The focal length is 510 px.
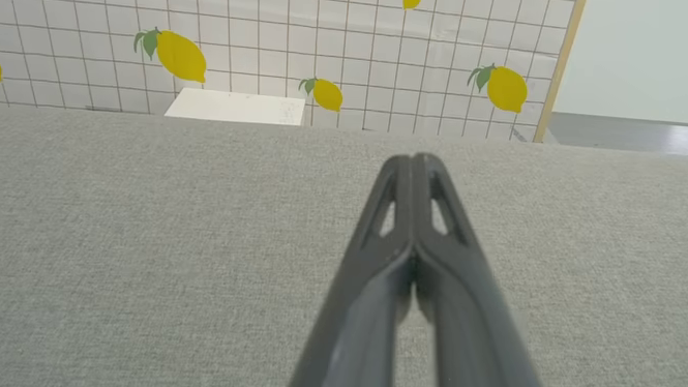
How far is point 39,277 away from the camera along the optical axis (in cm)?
26.9

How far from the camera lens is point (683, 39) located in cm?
102.0

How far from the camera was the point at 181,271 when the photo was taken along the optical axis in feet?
0.90

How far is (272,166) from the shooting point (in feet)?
1.20

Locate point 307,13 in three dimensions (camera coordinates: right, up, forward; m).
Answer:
(-0.061, 0.309, 0.845)

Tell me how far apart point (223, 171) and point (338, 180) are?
79 mm

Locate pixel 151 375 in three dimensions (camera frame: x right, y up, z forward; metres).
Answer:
(-0.080, -0.076, 0.229)

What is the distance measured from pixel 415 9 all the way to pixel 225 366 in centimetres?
73.9

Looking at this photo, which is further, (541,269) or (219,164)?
(219,164)

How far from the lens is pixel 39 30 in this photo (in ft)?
2.88

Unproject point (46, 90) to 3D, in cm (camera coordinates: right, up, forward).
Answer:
(-54.2, 19.0, 95.0)

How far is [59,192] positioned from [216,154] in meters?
0.10

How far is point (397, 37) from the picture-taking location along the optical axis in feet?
2.84

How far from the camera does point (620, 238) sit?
12.58 inches

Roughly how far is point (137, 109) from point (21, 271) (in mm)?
745

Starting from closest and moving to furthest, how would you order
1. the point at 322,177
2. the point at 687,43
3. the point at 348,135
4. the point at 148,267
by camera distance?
the point at 148,267 → the point at 322,177 → the point at 348,135 → the point at 687,43

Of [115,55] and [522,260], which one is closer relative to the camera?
[522,260]

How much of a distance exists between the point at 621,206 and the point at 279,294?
25.3cm

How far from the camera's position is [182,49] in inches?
35.07

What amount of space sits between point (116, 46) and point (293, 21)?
31.4 cm

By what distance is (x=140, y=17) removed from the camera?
858 mm

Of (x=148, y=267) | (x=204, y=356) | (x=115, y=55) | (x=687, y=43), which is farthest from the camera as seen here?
(x=687, y=43)

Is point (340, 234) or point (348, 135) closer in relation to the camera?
point (340, 234)
